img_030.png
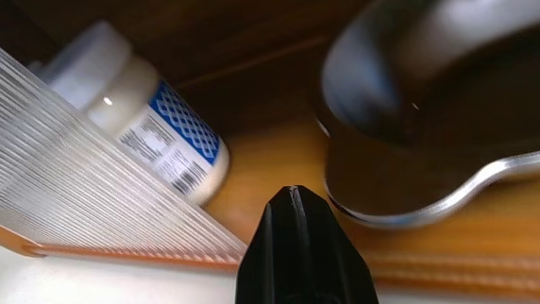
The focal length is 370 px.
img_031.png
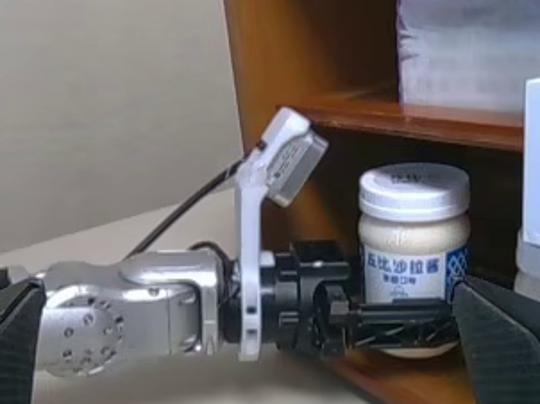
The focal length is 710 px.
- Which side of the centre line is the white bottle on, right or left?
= right
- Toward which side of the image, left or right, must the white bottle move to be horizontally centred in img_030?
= right
